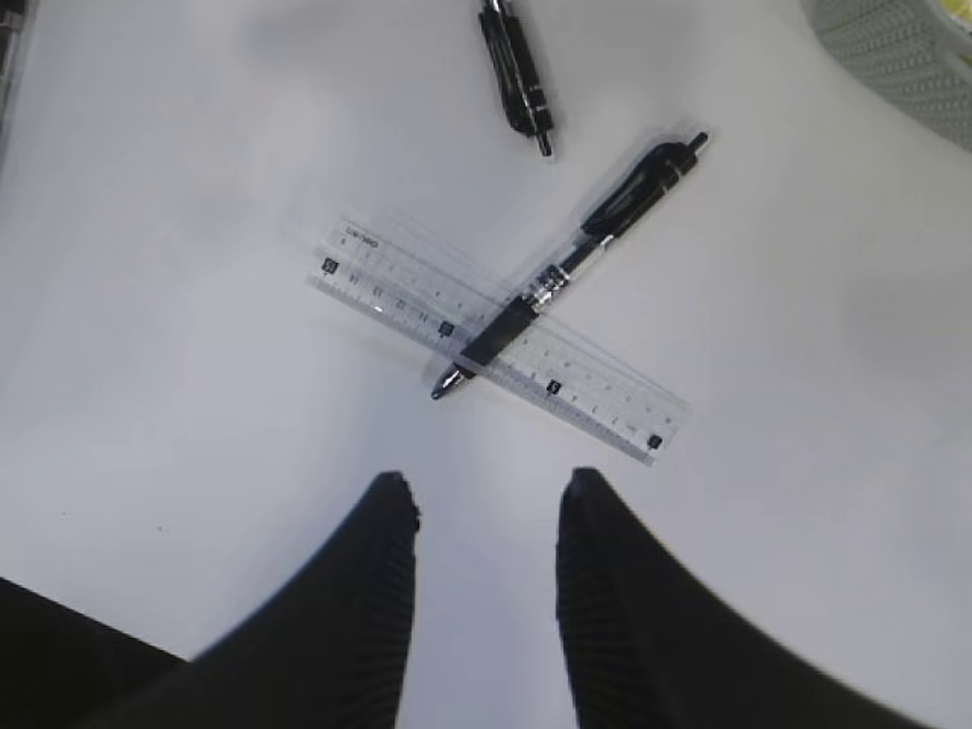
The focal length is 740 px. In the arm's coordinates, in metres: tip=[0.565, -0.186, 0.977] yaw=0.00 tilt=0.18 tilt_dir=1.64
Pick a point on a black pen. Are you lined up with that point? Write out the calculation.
Black pen: at (659, 170)
Spot straight below the gripper: (478, 289)
Gap right in the image ~ 0.068 m
Gap up in the image ~ 0.046 m
Image right, in the arm's axes = (cos(yaw), sin(yaw)) = (cos(0.00), sin(0.00)) = (1.000, 0.000)
Image up, in the arm's axes = (-sin(yaw), cos(yaw)) = (0.000, 1.000)
Move = gap right * image right + gap up * image up = 0.068 * (1.000, 0.000) + 0.046 * (0.000, 1.000) = (0.068, 0.046) m
Goal = tip + move = (0.565, -0.186) + (0.068, 0.046) = (0.633, -0.140) m
Distance to move = sqrt(0.068**2 + 0.046**2) = 0.082 m
Lined up (within 0.02 m)? 0.082 >= 0.02, so no
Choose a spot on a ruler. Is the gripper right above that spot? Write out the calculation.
Ruler: at (427, 295)
Spot straight below the gripper: (478, 289)
Gap right in the image ~ -0.021 m
Gap up in the image ~ -0.003 m
Image right, in the arm's axes = (cos(yaw), sin(yaw)) = (cos(0.00), sin(0.00)) = (1.000, 0.000)
Image up, in the arm's axes = (-sin(yaw), cos(yaw)) = (0.000, 1.000)
Move = gap right * image right + gap up * image up = -0.021 * (1.000, 0.000) + (-0.003) * (0.000, 1.000) = (-0.021, -0.003) m
Goal = tip + move = (0.565, -0.186) + (-0.021, -0.003) = (0.544, -0.189) m
Distance to move = sqrt((-0.021)**2 + (-0.003)**2) = 0.021 m
Lined up (within 0.02 m)? 0.021 >= 0.02, so no
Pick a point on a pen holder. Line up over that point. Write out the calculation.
Pen holder: at (902, 46)
Spot straight below the gripper: (478, 289)
Gap right in the image ~ 0.126 m
Gap up in the image ~ 0.084 m
Image right, in the arm's axes = (cos(yaw), sin(yaw)) = (cos(0.00), sin(0.00)) = (1.000, 0.000)
Image up, in the arm's axes = (-sin(yaw), cos(yaw)) = (0.000, 1.000)
Move = gap right * image right + gap up * image up = 0.126 * (1.000, 0.000) + 0.084 * (0.000, 1.000) = (0.126, 0.084) m
Goal = tip + move = (0.565, -0.186) + (0.126, 0.084) = (0.691, -0.102) m
Distance to move = sqrt(0.126**2 + 0.084**2) = 0.151 m
Lined up before the move (within 0.02 m)? 0.151 >= 0.02, so no
